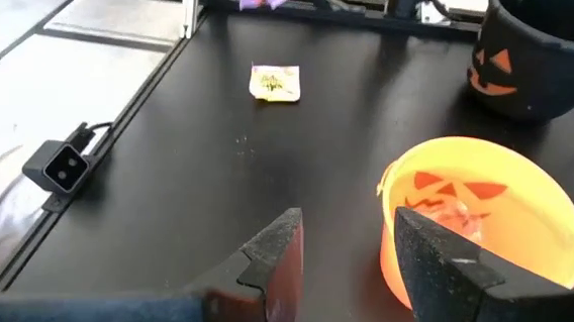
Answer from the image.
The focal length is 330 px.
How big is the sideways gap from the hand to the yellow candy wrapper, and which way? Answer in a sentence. Seen from the wrist camera, the yellow candy wrapper is offset from the fingertips by 7.3 cm to the left.
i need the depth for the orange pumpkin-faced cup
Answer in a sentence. From where the picture was taken, the orange pumpkin-faced cup is about 31.2 cm away.
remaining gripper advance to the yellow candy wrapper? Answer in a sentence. The fingertips would draw level with the yellow candy wrapper after a forward move of 40.9 cm.
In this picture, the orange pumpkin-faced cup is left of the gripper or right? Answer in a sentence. In this image, the orange pumpkin-faced cup sits on the gripper's right.
